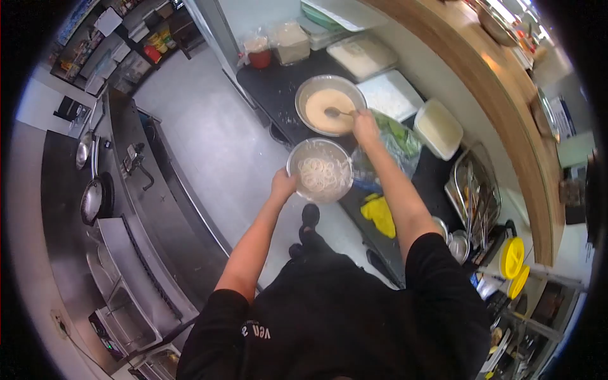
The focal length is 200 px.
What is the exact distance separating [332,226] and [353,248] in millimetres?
255

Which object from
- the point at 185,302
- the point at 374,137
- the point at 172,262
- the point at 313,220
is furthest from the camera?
the point at 313,220

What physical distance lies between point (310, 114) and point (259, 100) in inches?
8.55

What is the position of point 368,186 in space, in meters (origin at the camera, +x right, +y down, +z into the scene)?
(0.208, -0.038, 0.603)

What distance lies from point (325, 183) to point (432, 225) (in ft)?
1.18

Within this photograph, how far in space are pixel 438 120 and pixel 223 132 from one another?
4.757 ft

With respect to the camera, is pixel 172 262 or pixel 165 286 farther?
pixel 172 262

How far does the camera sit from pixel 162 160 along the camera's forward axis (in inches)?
45.42

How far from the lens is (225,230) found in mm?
1256

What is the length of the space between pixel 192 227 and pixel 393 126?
110.9 cm

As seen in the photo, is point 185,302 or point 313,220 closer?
point 185,302

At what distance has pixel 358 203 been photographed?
617 mm

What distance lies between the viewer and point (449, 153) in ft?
1.88

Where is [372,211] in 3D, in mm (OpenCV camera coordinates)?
(224, 43, 599)

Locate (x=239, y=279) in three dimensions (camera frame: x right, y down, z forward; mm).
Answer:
(-120, 151, 329)

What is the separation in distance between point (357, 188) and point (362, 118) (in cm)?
23.3

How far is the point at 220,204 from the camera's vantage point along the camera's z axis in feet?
4.40

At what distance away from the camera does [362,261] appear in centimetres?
128.4

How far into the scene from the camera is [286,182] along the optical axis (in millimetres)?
495

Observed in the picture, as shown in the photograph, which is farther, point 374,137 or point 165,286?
point 165,286

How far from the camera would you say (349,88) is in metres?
0.58

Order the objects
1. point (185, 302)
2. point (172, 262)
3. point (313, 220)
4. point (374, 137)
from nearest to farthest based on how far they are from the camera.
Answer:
point (374, 137), point (185, 302), point (172, 262), point (313, 220)

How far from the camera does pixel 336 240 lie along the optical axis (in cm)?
149.5
